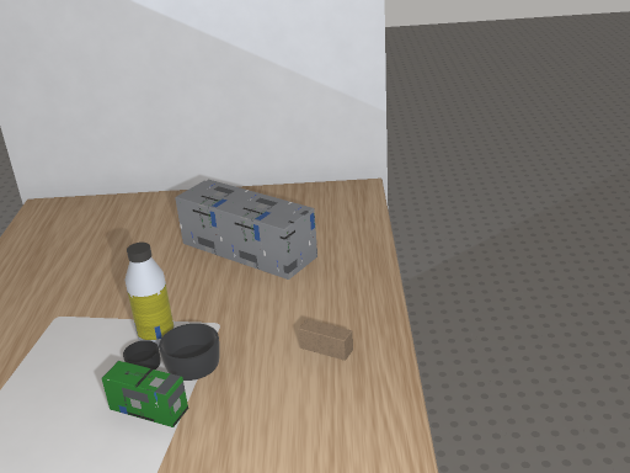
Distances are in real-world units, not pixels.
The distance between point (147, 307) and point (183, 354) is 3.1 inches.
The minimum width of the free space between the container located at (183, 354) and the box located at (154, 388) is 1.5 inches.
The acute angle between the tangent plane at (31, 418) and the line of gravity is 90°.
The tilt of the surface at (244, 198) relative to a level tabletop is 0°.
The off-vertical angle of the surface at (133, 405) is 0°.
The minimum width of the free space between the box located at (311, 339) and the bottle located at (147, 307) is 6.9 inches.
